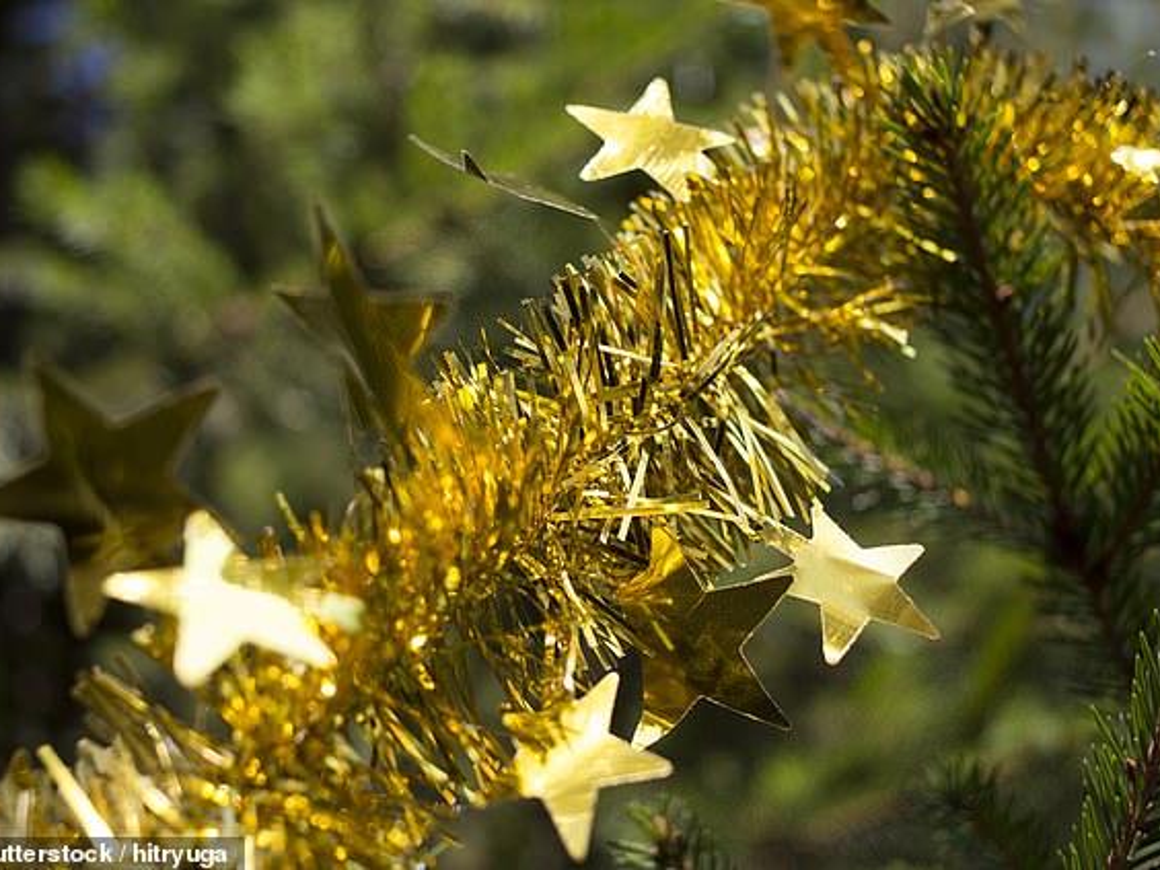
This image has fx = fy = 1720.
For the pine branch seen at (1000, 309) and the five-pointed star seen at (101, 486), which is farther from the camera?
the pine branch
